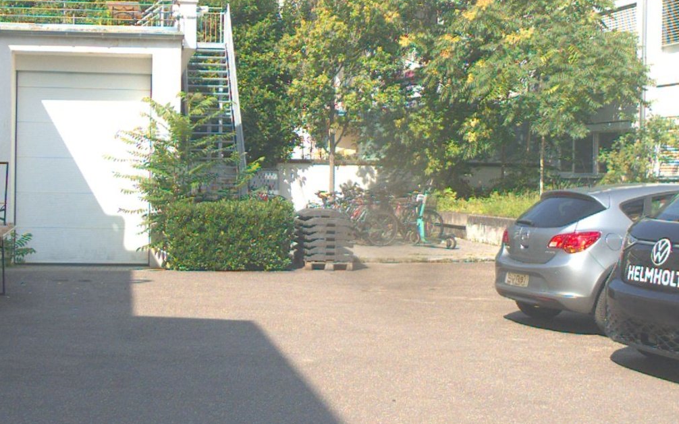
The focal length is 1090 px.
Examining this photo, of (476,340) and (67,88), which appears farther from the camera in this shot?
(67,88)

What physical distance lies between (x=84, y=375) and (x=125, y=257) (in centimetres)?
1202

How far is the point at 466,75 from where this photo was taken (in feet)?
87.1

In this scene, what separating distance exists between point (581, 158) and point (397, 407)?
87.6ft

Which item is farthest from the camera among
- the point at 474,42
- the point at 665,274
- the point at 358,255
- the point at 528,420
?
the point at 474,42

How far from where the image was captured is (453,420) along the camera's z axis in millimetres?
7001

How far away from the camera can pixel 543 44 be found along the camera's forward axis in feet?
82.9

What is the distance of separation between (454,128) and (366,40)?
10.1 feet

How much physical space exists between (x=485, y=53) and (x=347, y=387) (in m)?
19.0

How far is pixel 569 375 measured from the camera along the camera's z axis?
881 centimetres

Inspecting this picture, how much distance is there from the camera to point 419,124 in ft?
89.9

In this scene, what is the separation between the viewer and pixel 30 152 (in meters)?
19.5

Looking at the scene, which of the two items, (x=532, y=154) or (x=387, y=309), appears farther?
(x=532, y=154)

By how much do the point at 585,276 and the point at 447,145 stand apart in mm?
16749

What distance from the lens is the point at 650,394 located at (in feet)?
26.8

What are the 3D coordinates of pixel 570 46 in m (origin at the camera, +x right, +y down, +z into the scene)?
(5.15, -3.53, 24.69)

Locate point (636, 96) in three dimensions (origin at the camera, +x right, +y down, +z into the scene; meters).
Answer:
(7.57, -2.81, 28.29)

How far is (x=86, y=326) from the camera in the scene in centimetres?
1049

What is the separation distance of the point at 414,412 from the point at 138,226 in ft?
43.9

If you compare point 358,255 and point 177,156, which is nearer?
point 177,156

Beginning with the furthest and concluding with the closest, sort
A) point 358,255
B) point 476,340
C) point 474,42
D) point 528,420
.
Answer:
point 474,42, point 358,255, point 476,340, point 528,420

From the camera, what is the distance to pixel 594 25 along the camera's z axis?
26855 millimetres

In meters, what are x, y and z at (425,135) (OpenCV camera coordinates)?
(2.17, -1.85, 27.67)
